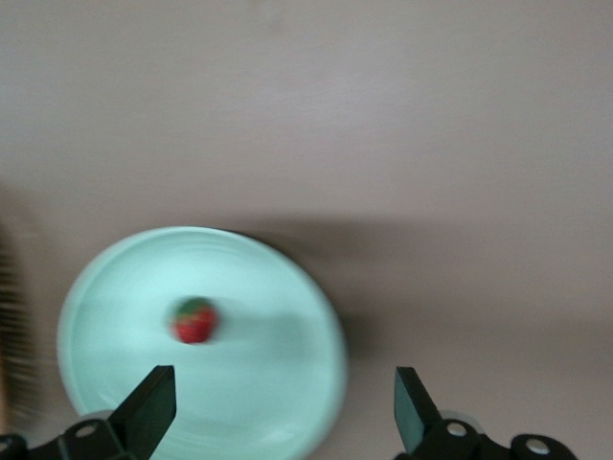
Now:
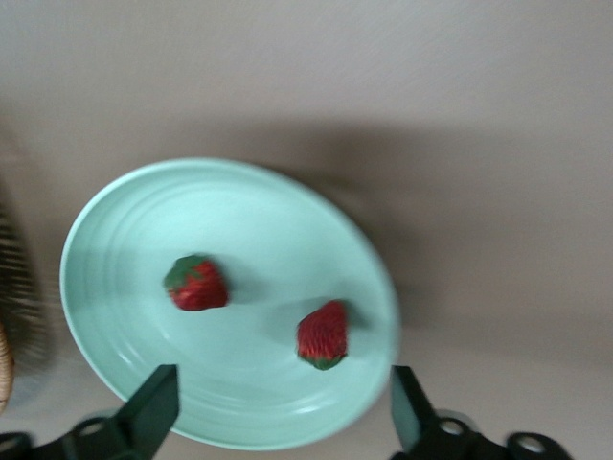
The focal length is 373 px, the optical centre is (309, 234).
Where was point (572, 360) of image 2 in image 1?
[483, 374]
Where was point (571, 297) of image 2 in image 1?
[471, 321]
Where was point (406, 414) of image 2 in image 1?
on the gripper
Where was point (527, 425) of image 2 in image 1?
hidden
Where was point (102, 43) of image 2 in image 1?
[113, 152]
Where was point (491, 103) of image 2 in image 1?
[388, 183]
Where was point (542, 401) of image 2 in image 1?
[469, 414]
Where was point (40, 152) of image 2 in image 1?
[56, 231]
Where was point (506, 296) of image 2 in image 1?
[423, 324]
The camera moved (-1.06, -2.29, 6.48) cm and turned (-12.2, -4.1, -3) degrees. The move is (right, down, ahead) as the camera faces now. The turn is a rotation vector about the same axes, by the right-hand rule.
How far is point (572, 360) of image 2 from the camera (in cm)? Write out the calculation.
Match in image 1: (483, 374)
Lens distortion: small
Corrected for the turn = (483, 374) rotated by (12.2, 4.1, 3) degrees = (500, 301)
Shift in x = 500 - 572 = -72 px
Pixels from centre = 500 - 309 = 191 px
Depth = (focal length * move right - pixels from centre * move ahead) / shift = (373 * (-1.06) - 191 * 6.48) / (-72) = (-395.38 - 1237.68) / (-72) = -1633.06 / (-72) = 22.7 cm
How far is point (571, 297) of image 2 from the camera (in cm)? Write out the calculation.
Match in image 1: (471, 321)
Lens distortion: small
Corrected for the turn = (471, 321) rotated by (12.2, 4.1, 3) degrees = (496, 251)
Shift in x = 496 - 571 = -75 px
Pixels from centre = 496 - 309 = 187 px
Depth = (focal length * move right - pixels from centre * move ahead) / shift = (373 * (-1.06) - 187 * 6.48) / (-75) = (-395.38 - 1211.76) / (-75) = -1607.14 / (-75) = 21.4 cm
